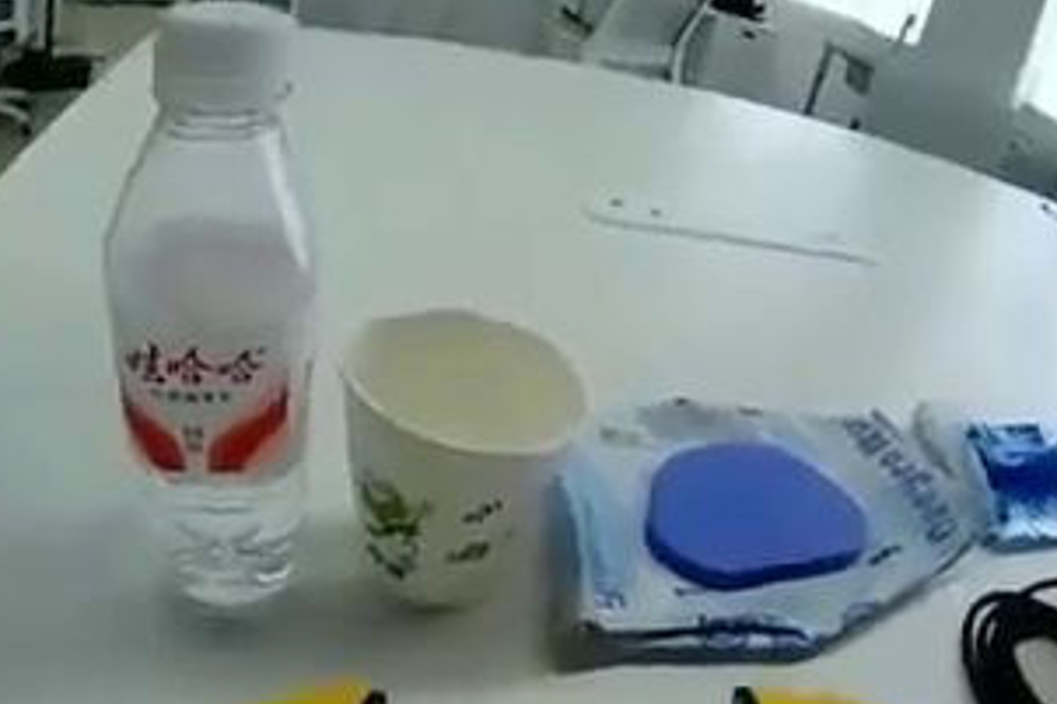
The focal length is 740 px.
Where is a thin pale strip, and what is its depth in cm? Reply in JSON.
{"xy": [733, 229], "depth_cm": 61.6}
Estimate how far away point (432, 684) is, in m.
0.215
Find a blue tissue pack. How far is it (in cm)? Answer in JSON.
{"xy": [1030, 474], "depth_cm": 36.8}
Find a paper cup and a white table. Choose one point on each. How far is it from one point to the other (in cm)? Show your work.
Paper cup: at (460, 450), depth ≈ 18.9 cm
White table: at (470, 169), depth ≈ 57.9 cm
Gap in the image plane ≈ 19.0 cm
Depth gap = 57.9 - 18.9 = 39.0 cm
Straight-line distance = sqrt(gap in the image plane^2 + depth gap^2) = sqrt(19.0^2 + 39.0^2) = 43.4 cm
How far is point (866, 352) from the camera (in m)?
0.487
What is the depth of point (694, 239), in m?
0.572
